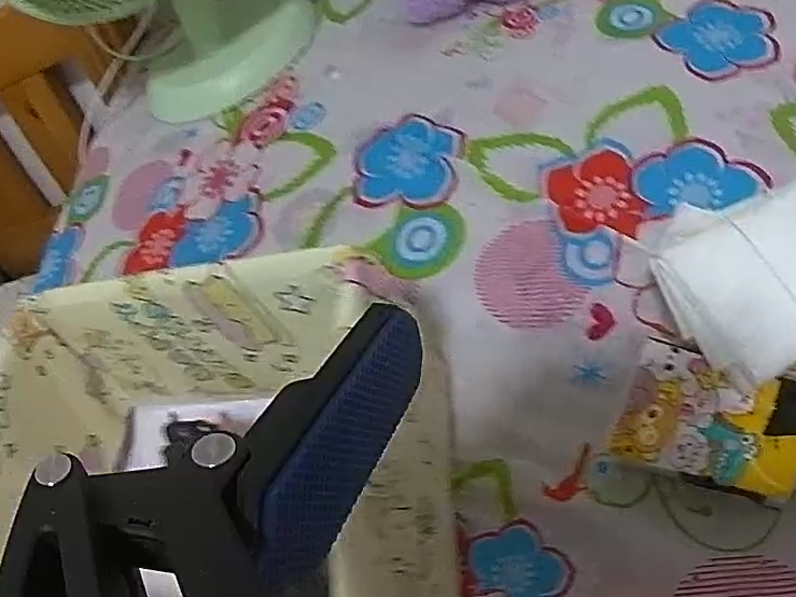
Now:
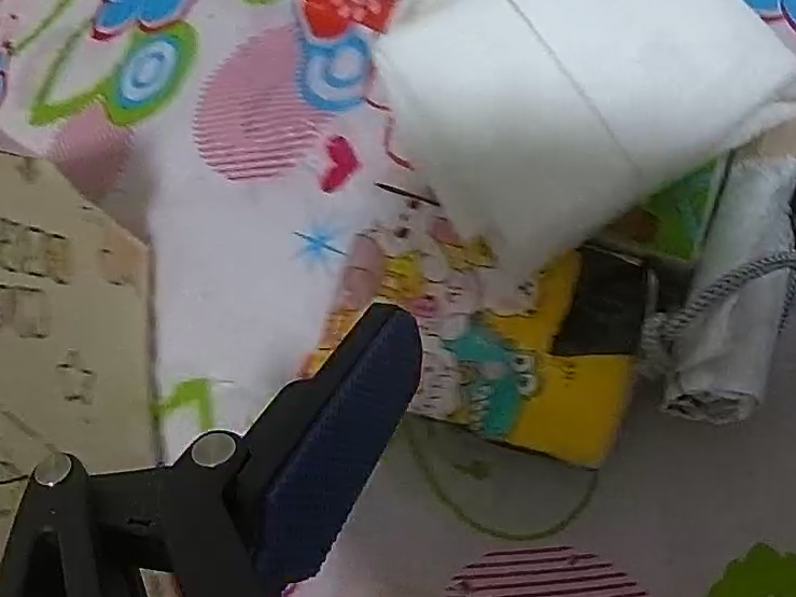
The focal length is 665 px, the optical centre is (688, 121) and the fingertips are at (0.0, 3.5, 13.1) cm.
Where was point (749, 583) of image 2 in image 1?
out of view
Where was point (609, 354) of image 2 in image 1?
out of view
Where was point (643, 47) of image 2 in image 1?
out of view
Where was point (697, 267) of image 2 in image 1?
out of view
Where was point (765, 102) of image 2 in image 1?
out of view
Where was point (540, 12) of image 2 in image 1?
[759, 239]
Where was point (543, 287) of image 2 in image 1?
[757, 398]
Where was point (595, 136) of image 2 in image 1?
[794, 313]
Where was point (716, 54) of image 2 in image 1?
out of view
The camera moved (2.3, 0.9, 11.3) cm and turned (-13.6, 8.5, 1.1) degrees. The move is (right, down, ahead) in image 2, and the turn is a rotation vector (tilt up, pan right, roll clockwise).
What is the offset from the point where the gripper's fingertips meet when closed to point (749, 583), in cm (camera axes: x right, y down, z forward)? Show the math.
Match in image 1: out of view, so can't triangulate
Depth: about 12.7 cm
Right of the camera: about 1.4 cm
Down from the camera: about 10.8 cm
Offset = (right, down, depth) - fingertips = (1.4, 10.8, 12.7) - (0.0, 3.5, 13.1) = (1.4, 7.3, -0.4) cm
Would closing now pinch that exact spot? no
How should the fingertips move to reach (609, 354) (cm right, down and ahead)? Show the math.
Match in image 1: out of view, so can't triangulate
Depth: about 13.5 cm
Right of the camera: about -1.7 cm
Down from the camera: about 5.0 cm
Offset = (right, down, depth) - fingertips = (-1.7, 5.0, 13.5) - (0.0, 3.5, 13.1) = (-1.7, 1.5, 0.4) cm
Would closing now pinch that exact spot? maybe
